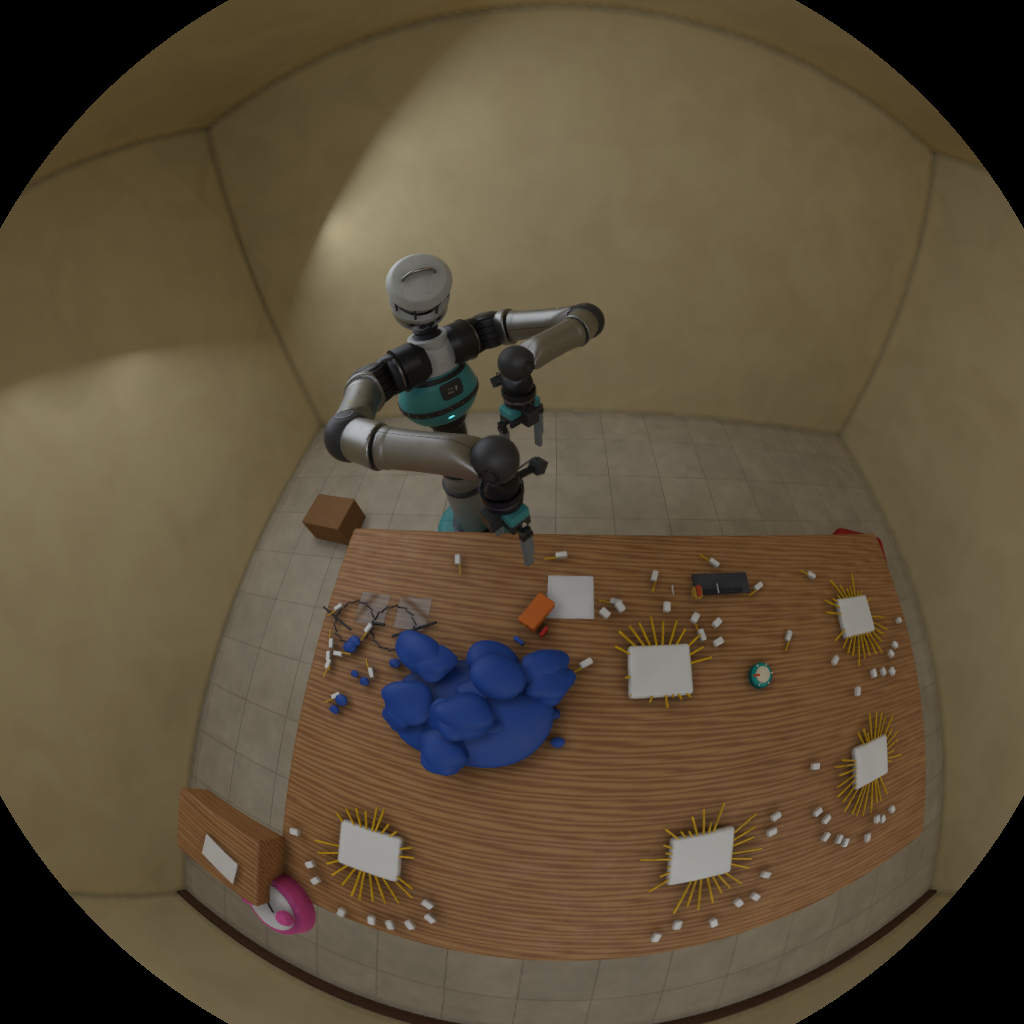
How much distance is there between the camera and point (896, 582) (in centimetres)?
132.0

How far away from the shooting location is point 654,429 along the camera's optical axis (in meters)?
2.285

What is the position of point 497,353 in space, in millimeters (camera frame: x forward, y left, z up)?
(2122, 94, 1024)

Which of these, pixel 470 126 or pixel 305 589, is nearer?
pixel 470 126

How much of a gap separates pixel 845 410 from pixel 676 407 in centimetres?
165.6

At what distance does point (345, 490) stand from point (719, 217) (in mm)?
2844

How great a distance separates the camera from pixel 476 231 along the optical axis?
1475mm

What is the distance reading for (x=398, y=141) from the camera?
39.85 inches

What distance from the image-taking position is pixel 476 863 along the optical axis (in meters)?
0.495

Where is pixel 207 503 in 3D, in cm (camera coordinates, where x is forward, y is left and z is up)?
(154.0, 180.0, 5.0)

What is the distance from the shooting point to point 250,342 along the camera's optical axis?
5.653 feet

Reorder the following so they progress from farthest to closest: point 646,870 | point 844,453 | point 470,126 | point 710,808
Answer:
1. point 844,453
2. point 470,126
3. point 710,808
4. point 646,870

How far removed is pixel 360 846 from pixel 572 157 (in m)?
2.660

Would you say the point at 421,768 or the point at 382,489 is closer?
the point at 421,768

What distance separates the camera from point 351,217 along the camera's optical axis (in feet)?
4.462

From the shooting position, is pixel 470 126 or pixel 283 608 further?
pixel 283 608

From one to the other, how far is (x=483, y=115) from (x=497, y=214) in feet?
1.957

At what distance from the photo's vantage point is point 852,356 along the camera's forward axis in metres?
1.560

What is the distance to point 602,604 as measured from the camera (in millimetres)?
859

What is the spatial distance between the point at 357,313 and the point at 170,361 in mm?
1226

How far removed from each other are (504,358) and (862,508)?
285.1 cm

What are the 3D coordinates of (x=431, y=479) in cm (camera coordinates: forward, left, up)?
(217.1, 50.6, 20.4)

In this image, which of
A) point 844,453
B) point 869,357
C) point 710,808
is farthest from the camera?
point 844,453
